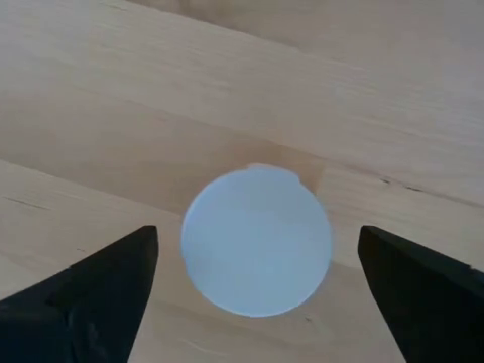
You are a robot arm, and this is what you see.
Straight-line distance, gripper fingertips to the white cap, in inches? about 0.5 inches
